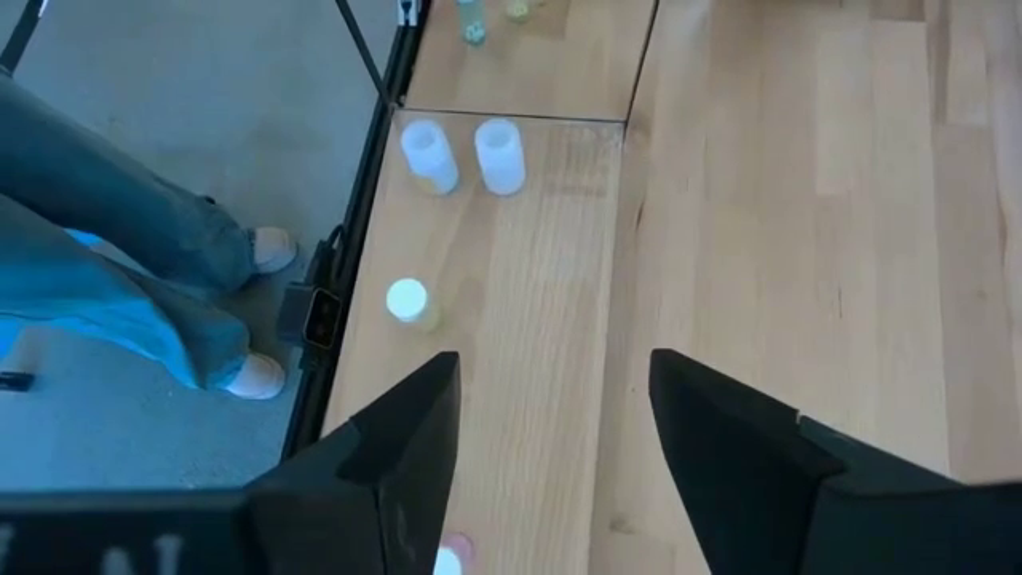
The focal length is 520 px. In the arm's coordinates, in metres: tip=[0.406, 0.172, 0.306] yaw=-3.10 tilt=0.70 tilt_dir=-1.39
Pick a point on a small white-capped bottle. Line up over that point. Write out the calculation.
Small white-capped bottle: pixel (423, 138)
Going straight down, the gripper lands at: (568, 434)
Offset right in the picture ≈ -0.095 m
Offset up in the picture ≈ 0.200 m
Picture right, in the arm's axes = (cos(yaw), sin(yaw)) = (cos(-3.10), sin(-3.10)) = (-0.999, -0.042)
Picture up, in the arm's axes = (-sin(yaw), cos(yaw)) = (0.042, -0.999)
Move = offset right × picture right + offset up × picture up = -0.095 × (-0.999, -0.042) + 0.200 × (0.042, -0.999) = (0.103, -0.196) m
Target = tip + move = (0.406, 0.172) + (0.103, -0.196) = (0.509, -0.024) m
Length of the move = √(0.103² + (-0.196)²) = 0.221 m
Lined up before moving (within 0.02 m)? 0.221 ≥ 0.02, so no
